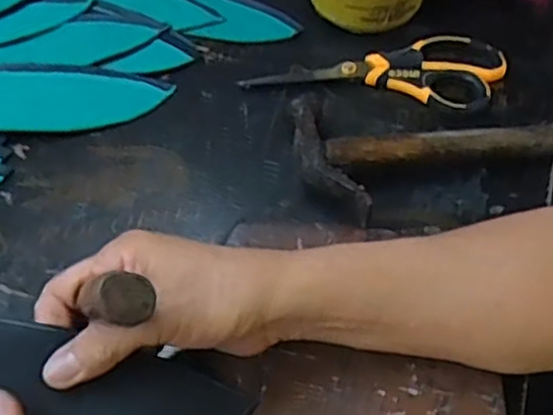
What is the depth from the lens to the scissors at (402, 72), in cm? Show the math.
Opposite edges: (239, 82), (486, 106)
True span across the view: about 19.5 cm
Span in the image = sqrt((486 - 239)^2 + (106 - 82)^2) = 248 px
Focal length: about 690 px
Distance = focal length * true span / span in the image = 690 * 19.5 / 248 = 54.3 cm
